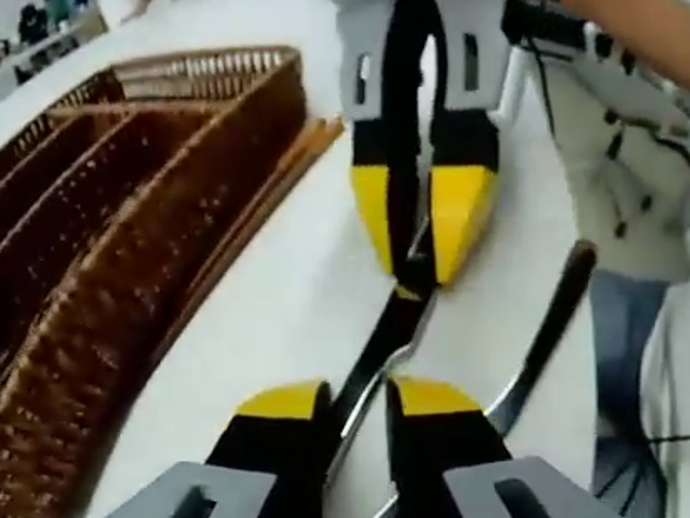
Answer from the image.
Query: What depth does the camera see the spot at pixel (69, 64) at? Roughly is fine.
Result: 0.57m
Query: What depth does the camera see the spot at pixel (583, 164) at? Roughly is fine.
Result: 1.36m
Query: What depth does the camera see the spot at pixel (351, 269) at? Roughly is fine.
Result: 0.16m
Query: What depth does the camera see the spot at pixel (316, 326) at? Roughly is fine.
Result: 0.14m
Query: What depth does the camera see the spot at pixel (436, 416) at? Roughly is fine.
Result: 0.09m
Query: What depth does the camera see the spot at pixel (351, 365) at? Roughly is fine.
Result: 0.13m
